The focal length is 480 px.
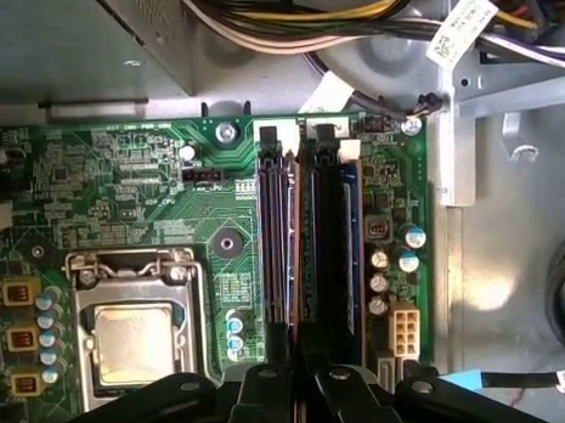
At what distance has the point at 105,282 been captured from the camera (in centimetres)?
18.4

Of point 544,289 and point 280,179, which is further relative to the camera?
point 544,289

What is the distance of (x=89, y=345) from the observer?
0.186 m

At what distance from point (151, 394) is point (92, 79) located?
0.090 metres

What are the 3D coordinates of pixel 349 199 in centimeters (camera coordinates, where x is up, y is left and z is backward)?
(0.4, -2.3, -17.2)

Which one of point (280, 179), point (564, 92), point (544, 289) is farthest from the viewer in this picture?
point (544, 289)

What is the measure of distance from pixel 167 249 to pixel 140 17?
0.107 meters

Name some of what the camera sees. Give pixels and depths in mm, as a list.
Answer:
- green motherboard [108, 175]: 183 mm
- silver processor socket [134, 339]: 187 mm

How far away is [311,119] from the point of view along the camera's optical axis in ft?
0.591

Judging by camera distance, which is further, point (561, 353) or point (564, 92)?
point (561, 353)

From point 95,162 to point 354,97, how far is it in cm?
10.3

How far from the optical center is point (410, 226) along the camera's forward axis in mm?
189

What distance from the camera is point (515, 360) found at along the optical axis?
224 millimetres

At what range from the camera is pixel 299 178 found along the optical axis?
17.1cm

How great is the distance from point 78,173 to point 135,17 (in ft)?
0.348

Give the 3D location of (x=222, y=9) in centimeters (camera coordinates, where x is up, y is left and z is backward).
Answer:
(7.2, 2.1, -16.8)

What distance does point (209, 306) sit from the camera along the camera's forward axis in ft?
0.631

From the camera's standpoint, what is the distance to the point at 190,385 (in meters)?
0.106
